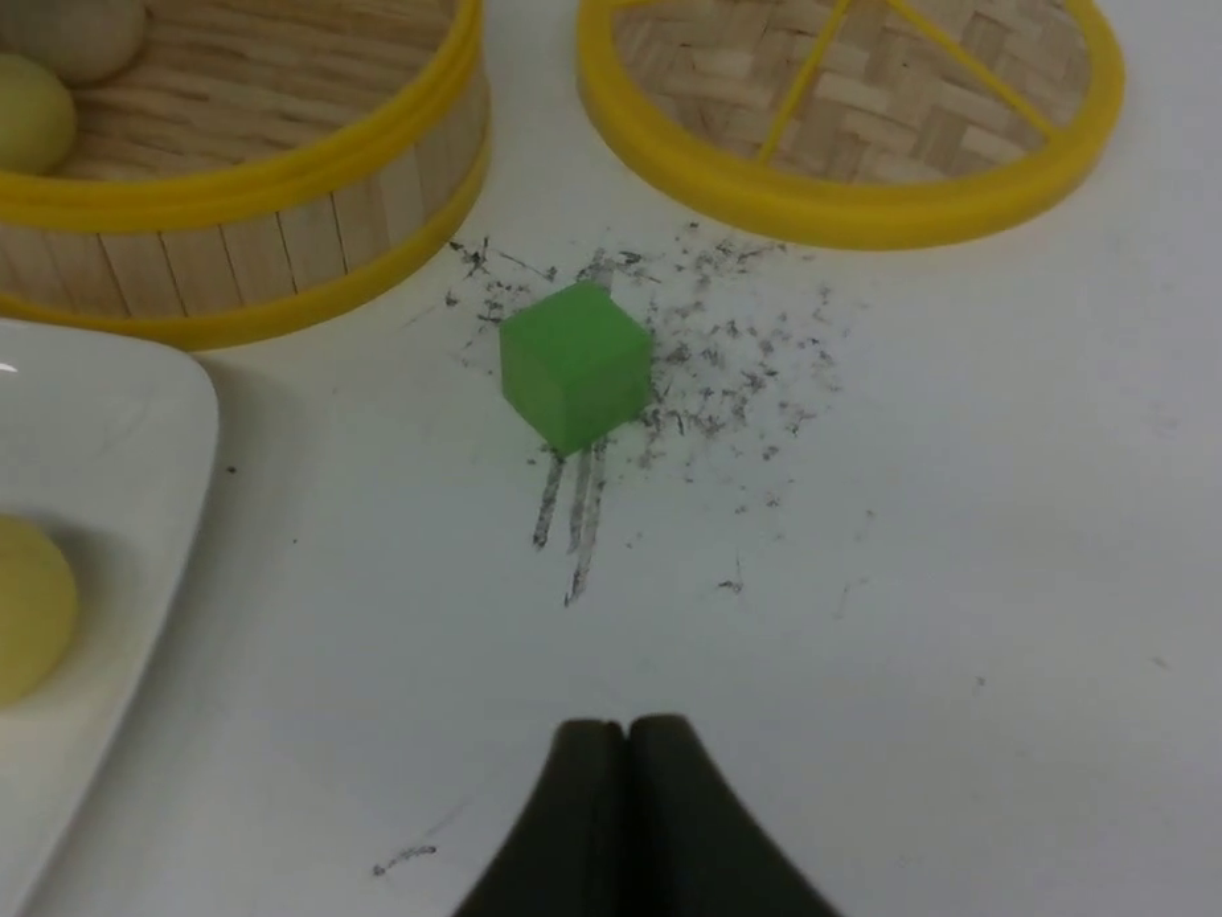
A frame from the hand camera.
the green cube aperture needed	4.9cm
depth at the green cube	36.1cm
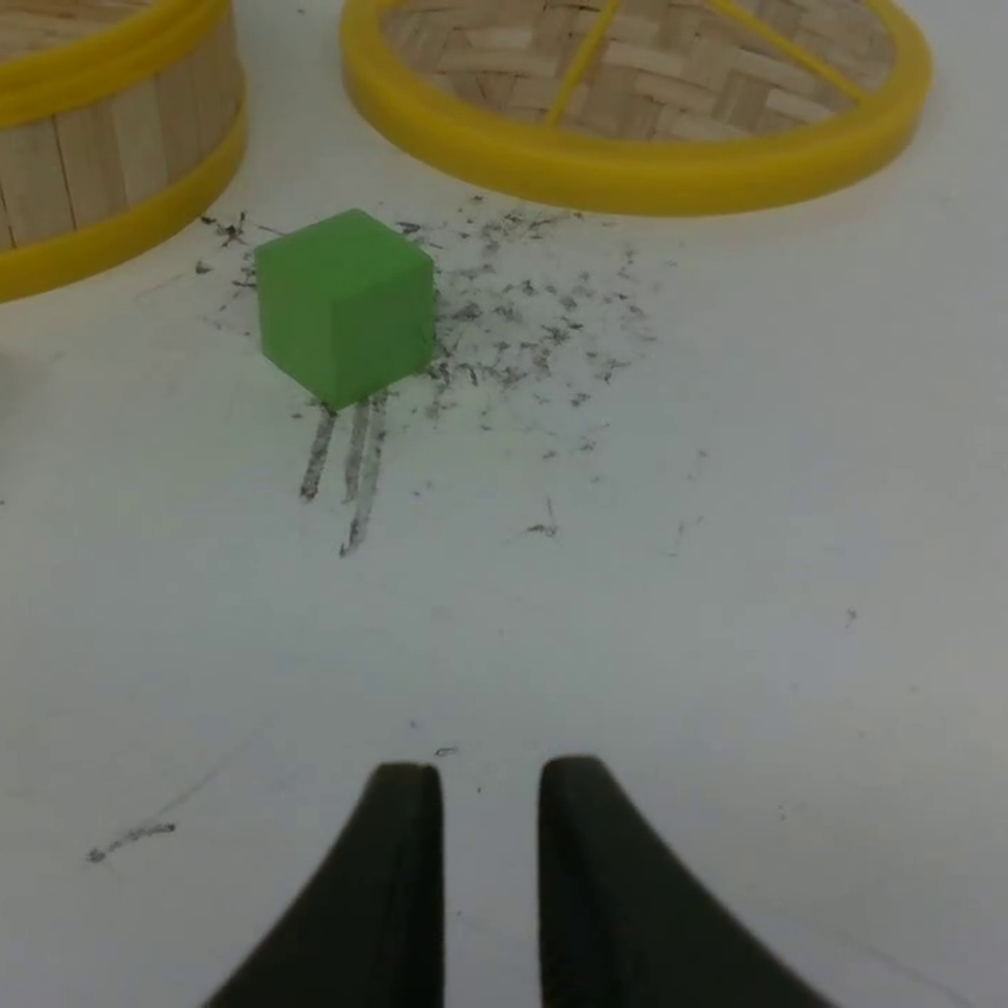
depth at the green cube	32.1cm
